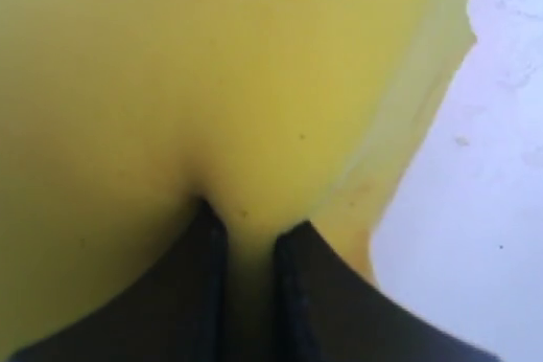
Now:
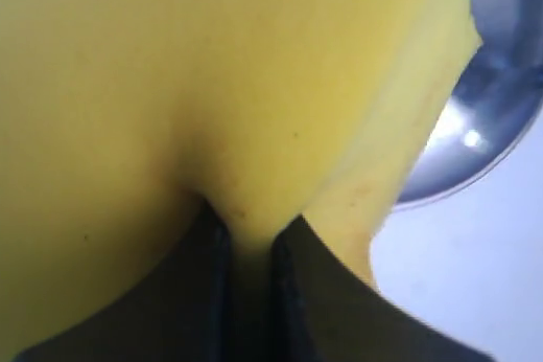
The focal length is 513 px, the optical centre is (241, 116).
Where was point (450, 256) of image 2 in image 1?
out of view
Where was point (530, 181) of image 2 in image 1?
out of view
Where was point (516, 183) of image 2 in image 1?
out of view
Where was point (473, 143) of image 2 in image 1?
out of view
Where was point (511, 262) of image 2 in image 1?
out of view
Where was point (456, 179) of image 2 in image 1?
out of view
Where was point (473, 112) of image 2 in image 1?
out of view
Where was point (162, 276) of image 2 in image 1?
on the gripper
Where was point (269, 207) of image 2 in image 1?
moved
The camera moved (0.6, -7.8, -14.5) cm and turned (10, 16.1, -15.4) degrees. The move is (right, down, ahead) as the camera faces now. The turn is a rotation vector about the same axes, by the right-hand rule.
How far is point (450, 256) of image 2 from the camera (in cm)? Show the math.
Match in image 1: out of view, so can't triangulate
Depth ≈ 33.5 cm
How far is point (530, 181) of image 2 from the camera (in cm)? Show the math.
Match in image 1: out of view, so can't triangulate
Depth ≈ 34.4 cm
